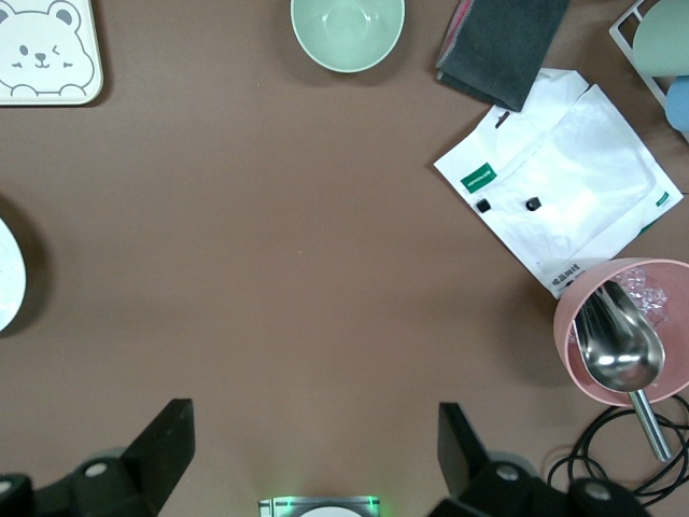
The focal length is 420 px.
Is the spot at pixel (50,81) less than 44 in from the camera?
Yes
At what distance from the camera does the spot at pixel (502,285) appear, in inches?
Approx. 22.9 in
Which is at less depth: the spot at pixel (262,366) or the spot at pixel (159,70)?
The spot at pixel (159,70)
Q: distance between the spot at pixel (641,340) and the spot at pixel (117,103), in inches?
Approx. 28.2 in
